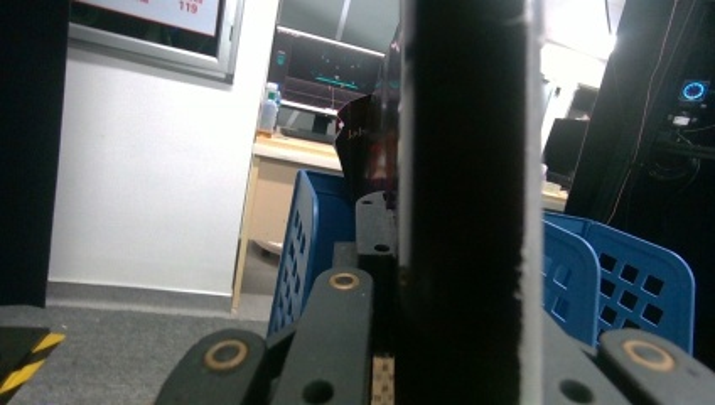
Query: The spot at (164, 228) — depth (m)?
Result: Close to 1.38 metres.
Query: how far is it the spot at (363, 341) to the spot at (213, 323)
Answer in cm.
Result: The distance is about 158 centimetres.
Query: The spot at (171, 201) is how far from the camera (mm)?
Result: 1359 millimetres, roughly.
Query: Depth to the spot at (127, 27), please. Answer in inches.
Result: 46 inches from the camera.
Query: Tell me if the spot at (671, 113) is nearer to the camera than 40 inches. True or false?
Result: false
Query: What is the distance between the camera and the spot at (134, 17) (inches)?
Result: I'd say 46 inches.
